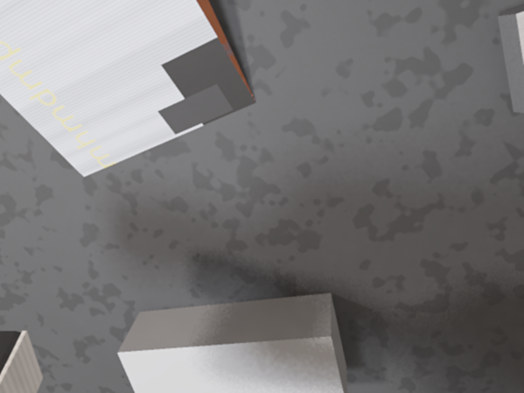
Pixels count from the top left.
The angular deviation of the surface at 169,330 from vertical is 0 deg.
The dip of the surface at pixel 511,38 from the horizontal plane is 60 deg.
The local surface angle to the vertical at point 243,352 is 90 deg.
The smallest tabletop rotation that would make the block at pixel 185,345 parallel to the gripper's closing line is 14 deg.
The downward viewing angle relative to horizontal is 63 deg.
